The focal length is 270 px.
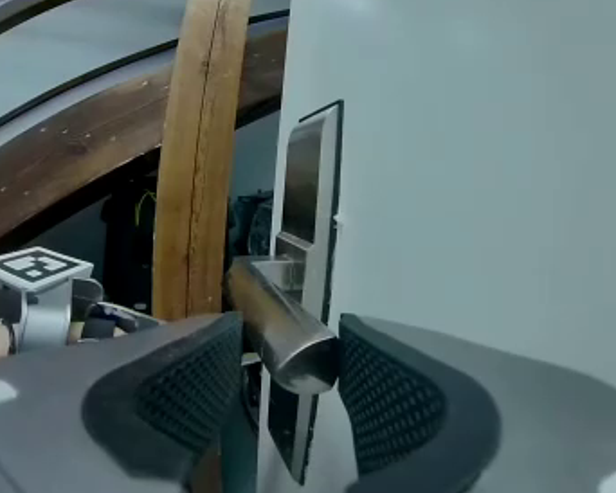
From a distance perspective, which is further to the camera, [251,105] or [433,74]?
[251,105]

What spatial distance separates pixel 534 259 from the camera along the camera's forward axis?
0.081 meters

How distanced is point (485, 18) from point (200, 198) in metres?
0.569

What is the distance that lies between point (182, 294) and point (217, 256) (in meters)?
0.113

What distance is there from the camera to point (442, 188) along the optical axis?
0.114 m

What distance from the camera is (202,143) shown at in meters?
0.530

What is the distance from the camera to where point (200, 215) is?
564 millimetres

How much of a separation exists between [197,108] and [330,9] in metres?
0.426

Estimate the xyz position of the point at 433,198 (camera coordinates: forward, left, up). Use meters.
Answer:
(0.119, -0.058, 0.020)

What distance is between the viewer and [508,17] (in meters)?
0.069

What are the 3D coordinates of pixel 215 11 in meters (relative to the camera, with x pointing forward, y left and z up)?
(0.464, 0.218, 0.536)

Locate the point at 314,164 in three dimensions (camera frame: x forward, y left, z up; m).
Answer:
(0.193, -0.005, 0.060)

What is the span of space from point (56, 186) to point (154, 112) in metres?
0.313

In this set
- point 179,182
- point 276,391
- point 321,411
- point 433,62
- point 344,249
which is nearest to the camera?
point 433,62

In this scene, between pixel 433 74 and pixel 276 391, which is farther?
pixel 276 391

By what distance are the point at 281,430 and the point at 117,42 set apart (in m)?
2.441

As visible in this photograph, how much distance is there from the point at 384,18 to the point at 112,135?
696 mm

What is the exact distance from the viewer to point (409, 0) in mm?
110

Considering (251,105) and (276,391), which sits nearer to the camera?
(276,391)

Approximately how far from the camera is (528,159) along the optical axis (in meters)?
0.078

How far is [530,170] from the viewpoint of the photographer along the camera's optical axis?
0.079m

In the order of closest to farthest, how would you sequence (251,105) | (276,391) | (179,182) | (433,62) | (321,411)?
(433,62)
(321,411)
(276,391)
(179,182)
(251,105)

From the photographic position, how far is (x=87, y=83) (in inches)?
54.43
